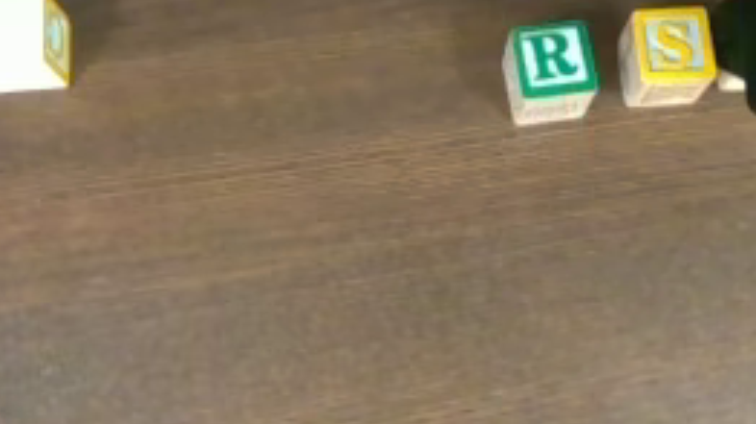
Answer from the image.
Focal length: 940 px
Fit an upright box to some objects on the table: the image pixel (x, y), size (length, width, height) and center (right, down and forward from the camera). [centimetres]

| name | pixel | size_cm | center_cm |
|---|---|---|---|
| wooden alphabet block | [549, 70] | [3.4, 3.2, 3.0] | [6.6, -5.3, 36.6] |

